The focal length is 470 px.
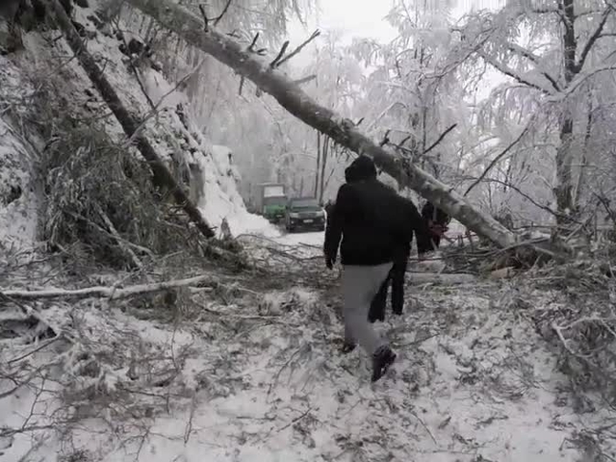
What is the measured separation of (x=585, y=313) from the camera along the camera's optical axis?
3.44m

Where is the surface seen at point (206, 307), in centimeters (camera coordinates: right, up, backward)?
(-91, -69, -425)

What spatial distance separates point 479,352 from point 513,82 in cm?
674

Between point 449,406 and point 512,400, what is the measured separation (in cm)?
43

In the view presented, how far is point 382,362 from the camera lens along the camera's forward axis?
3295 mm

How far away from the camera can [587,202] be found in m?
6.26

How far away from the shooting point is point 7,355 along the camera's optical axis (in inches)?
115

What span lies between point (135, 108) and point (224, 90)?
7.46 feet

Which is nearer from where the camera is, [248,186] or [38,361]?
[38,361]

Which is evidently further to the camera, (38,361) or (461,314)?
(461,314)

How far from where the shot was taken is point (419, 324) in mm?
4008

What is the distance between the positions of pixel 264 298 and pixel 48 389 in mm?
2016

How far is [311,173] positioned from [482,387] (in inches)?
1269

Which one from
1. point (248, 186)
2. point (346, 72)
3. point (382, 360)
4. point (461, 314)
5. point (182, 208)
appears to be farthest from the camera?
point (248, 186)

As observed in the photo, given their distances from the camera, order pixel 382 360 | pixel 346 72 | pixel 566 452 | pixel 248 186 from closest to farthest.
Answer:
pixel 566 452
pixel 382 360
pixel 346 72
pixel 248 186

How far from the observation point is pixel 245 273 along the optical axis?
5.52m

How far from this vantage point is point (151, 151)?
6289 millimetres

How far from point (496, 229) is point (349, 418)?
10.3ft

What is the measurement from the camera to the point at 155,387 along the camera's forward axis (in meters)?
3.03

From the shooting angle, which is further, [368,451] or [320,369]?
[320,369]

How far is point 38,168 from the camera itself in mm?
4945

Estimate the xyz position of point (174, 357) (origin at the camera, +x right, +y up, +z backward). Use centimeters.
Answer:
(-95, -90, -336)

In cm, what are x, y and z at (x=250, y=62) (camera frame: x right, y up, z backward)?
(-69, 204, -570)
